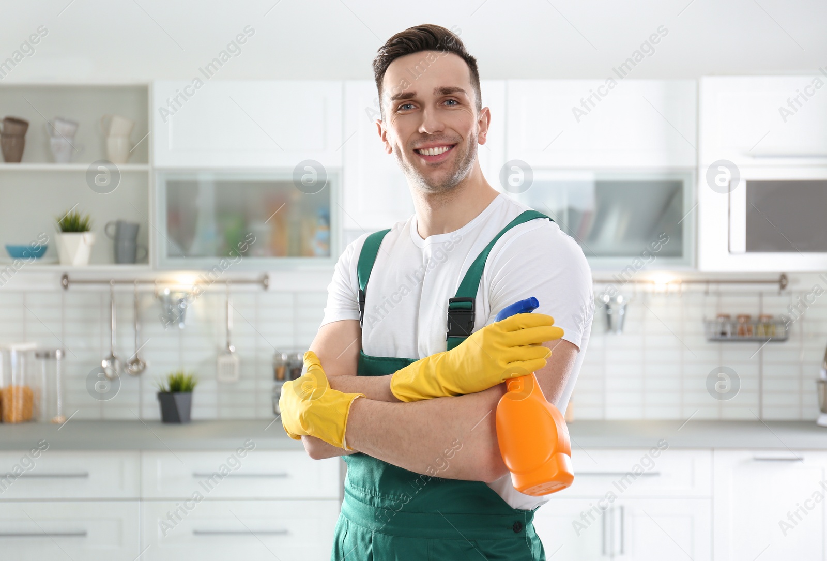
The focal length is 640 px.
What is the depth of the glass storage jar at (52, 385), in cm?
261.7
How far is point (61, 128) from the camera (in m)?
2.46
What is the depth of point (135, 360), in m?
2.62
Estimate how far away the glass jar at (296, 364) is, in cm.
246.7
